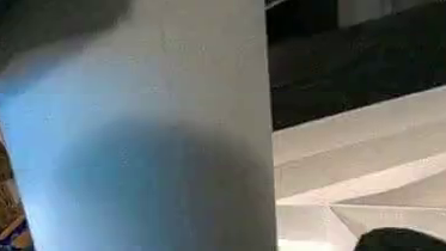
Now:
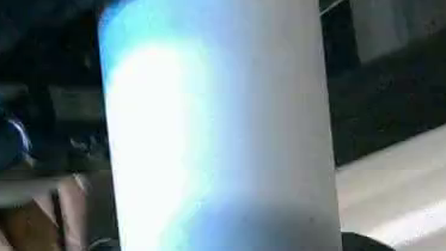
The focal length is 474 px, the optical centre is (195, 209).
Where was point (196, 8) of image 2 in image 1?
out of view
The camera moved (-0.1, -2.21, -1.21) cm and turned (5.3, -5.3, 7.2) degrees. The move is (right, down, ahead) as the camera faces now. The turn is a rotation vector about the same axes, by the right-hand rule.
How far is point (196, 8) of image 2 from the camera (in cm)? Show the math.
Same point in image 1: out of view, so can't triangulate
Depth ≈ 7.4 cm
